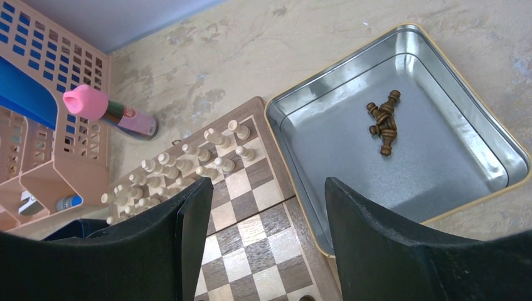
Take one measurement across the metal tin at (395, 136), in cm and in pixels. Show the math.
True size: about 18.8 cm
Edges: (360, 49), (429, 218)
Apparent size = sqrt((429 - 360)^2 + (218 - 49)^2) = 183 px
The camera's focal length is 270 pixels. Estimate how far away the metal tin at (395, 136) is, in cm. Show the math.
Depth = focal length * true size / apparent size = 270 * 18.8 / 183 = 27.7 cm
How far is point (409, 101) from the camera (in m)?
0.298
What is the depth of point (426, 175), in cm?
27.3
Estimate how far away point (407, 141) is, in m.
0.288
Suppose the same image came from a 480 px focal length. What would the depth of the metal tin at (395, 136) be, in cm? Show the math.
Depth = focal length * true size / apparent size = 480 * 18.8 / 183 = 49.3 cm
